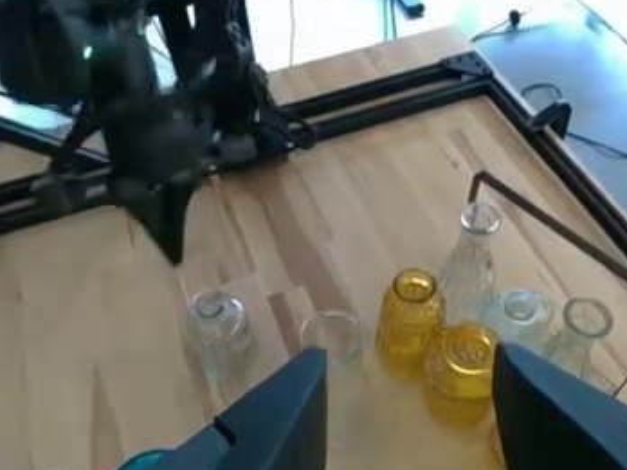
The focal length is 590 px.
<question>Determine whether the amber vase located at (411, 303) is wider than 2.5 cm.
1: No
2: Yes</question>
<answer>2: Yes</answer>
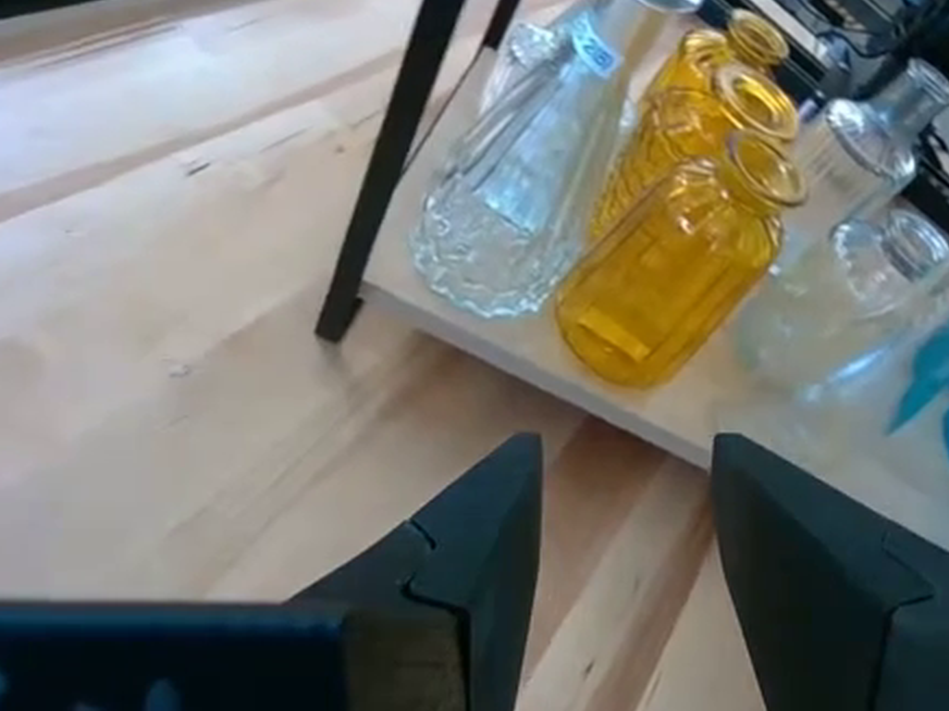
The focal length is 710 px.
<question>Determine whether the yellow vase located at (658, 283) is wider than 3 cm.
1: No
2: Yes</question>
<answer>2: Yes</answer>
